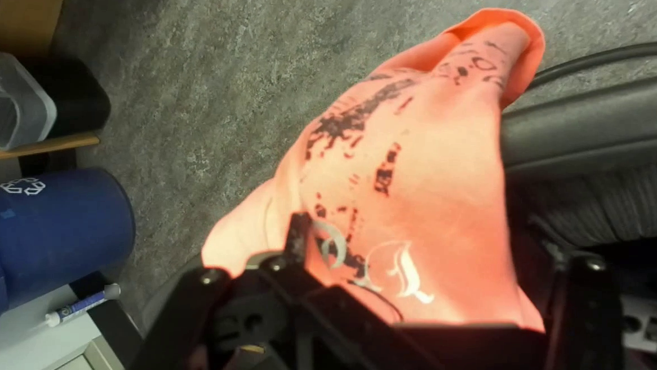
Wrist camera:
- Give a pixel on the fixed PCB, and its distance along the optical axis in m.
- Fixed PCB not visible
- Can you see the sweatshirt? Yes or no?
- Yes
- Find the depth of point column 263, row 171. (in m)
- Around 1.43 meters
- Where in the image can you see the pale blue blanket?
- Not found
